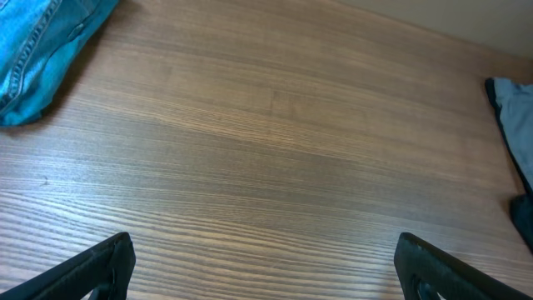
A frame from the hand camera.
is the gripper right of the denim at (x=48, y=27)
yes
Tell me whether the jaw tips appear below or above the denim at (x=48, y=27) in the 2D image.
below
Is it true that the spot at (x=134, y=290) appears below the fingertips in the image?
yes
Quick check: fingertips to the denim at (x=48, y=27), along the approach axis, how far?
about 11.3 in
